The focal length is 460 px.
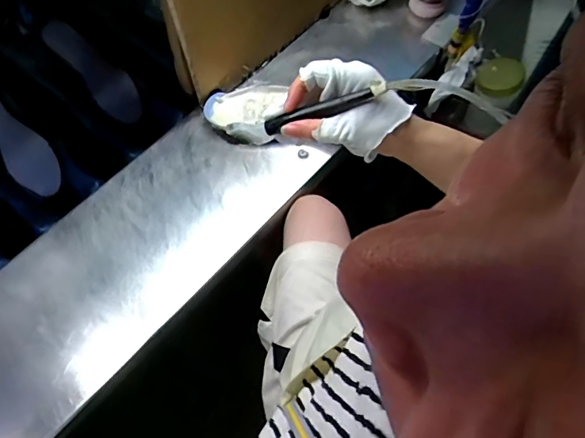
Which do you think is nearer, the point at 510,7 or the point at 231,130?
the point at 231,130

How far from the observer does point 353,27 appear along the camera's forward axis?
0.899m

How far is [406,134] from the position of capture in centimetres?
40.2

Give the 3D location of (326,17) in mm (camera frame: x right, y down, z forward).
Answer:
(67, -402, 914)

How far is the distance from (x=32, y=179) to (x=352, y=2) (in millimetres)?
686

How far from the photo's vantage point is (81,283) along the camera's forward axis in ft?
2.078

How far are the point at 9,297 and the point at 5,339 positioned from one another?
0.058 metres

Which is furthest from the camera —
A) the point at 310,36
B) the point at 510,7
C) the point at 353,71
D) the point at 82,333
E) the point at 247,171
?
the point at 510,7

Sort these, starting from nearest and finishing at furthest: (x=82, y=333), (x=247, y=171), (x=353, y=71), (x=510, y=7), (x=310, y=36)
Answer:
1. (x=353, y=71)
2. (x=82, y=333)
3. (x=247, y=171)
4. (x=310, y=36)
5. (x=510, y=7)

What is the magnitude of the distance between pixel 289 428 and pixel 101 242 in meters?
0.481

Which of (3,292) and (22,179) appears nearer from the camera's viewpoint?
(3,292)

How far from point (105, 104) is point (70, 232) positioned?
0.929ft

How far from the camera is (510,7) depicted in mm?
1069

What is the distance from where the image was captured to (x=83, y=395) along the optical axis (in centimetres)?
57.2

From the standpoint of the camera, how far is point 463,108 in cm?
94.0

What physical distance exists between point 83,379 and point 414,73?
762 mm

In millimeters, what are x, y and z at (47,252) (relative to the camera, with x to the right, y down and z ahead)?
(-361, 49, 649)

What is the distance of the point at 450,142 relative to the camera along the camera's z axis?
0.419 meters

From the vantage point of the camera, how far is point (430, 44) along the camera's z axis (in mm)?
893

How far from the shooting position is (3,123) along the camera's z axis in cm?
74.1

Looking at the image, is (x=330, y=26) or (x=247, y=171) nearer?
(x=247, y=171)

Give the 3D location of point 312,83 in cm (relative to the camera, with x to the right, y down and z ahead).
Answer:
(1.7, -12.0, 40.6)

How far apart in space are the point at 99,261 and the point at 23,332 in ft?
0.444
